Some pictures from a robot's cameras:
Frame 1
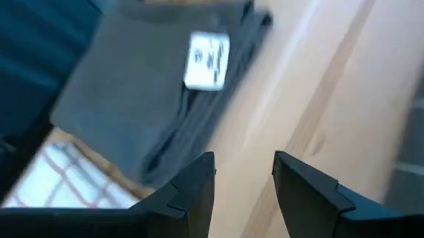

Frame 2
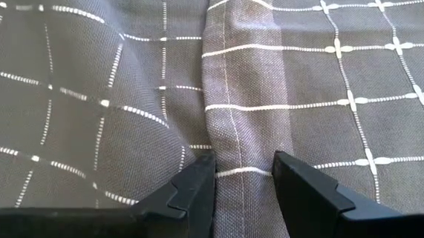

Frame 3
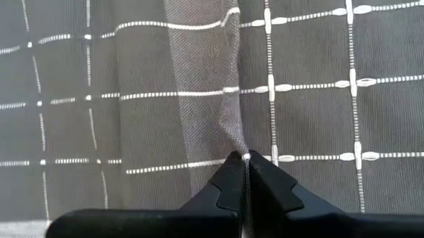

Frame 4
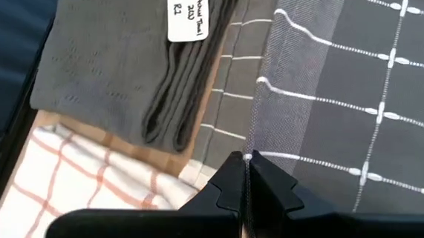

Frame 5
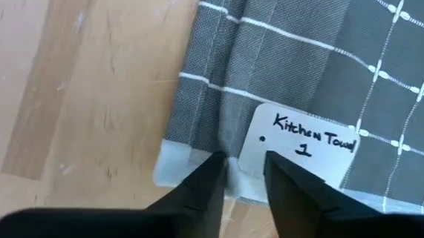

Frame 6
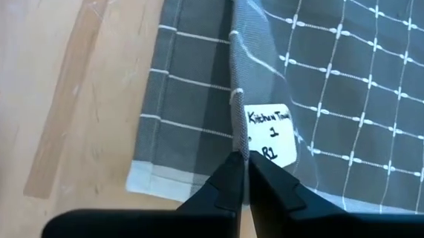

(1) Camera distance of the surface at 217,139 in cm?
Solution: 16.9 cm
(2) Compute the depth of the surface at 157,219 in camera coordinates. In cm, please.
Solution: 3.5 cm
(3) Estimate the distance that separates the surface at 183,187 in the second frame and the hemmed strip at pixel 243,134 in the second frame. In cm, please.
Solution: 5.3 cm
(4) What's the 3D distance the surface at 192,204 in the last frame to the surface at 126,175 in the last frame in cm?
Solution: 11.3 cm
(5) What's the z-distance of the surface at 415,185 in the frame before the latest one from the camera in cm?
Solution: 13.8 cm
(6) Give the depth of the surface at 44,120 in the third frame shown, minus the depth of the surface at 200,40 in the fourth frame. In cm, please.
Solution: -7.4 cm
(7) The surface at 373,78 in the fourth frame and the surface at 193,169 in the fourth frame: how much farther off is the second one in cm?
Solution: 3.9 cm
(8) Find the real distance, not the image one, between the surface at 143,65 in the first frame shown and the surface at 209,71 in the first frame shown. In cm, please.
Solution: 9.4 cm
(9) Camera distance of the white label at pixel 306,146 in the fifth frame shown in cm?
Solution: 11.8 cm
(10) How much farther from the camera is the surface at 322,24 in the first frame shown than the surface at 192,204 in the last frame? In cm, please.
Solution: 15.3 cm
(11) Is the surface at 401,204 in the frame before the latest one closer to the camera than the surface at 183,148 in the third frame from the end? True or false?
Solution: true
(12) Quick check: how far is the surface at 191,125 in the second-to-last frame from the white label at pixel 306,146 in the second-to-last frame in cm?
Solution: 5.8 cm
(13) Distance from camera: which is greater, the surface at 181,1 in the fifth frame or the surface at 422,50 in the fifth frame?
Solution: the surface at 422,50 in the fifth frame
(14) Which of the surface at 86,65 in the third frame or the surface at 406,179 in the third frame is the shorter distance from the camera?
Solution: the surface at 406,179 in the third frame
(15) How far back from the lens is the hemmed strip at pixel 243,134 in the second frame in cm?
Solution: 11.7 cm
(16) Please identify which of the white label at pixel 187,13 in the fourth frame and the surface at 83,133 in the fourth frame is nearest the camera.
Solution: the white label at pixel 187,13 in the fourth frame
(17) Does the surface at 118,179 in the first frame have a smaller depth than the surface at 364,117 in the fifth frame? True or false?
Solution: false
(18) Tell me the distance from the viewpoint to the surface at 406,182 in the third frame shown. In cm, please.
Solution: 10.1 cm
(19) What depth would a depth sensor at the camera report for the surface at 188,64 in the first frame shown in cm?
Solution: 22.0 cm
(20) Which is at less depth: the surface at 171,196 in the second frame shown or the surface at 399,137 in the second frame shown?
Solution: the surface at 171,196 in the second frame shown
